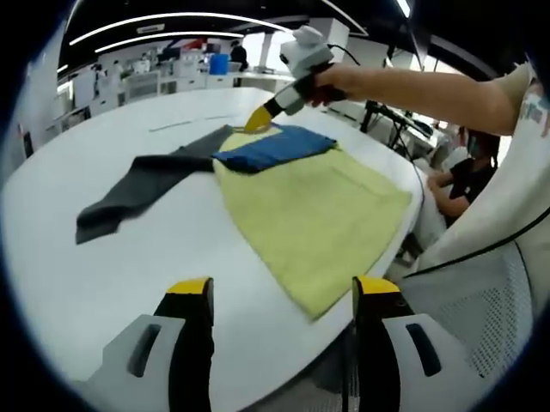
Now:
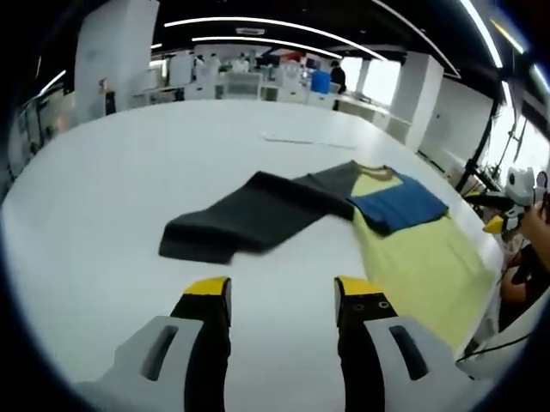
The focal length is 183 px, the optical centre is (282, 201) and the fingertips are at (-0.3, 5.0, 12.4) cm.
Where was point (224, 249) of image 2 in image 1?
[112, 221]
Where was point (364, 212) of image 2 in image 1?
[227, 162]
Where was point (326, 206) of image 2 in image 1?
[193, 166]
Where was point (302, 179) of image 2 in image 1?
[174, 152]
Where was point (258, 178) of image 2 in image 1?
[136, 162]
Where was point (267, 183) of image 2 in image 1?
[143, 163]
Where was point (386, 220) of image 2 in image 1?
[249, 163]
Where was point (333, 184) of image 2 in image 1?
[201, 148]
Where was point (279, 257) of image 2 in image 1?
[152, 215]
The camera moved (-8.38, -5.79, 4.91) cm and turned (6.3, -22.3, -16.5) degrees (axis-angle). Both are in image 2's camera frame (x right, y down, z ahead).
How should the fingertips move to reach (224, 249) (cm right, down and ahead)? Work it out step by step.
In image 1: (112, 221)
Lens distortion: too large to triangulate
Depth by eye: about 18.8 cm
Right of the camera: about -6.3 cm
Down from the camera: about 5.2 cm
Offset = (right, down, depth) - fingertips = (-6.3, 5.2, 18.8) - (-0.3, 5.0, 12.4) = (-6.0, 0.2, 6.4) cm
Between the fingers? no
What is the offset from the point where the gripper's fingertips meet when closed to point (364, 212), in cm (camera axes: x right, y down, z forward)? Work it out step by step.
In image 1: (227, 162)
Lens distortion: too large to triangulate
Depth by eye: about 25.8 cm
Right of the camera: about 12.5 cm
Down from the camera: about 1.6 cm
Offset = (right, down, depth) - fingertips = (12.5, 1.6, 25.8) - (-0.3, 5.0, 12.4) = (12.8, -3.4, 13.4) cm
Between the fingers? no
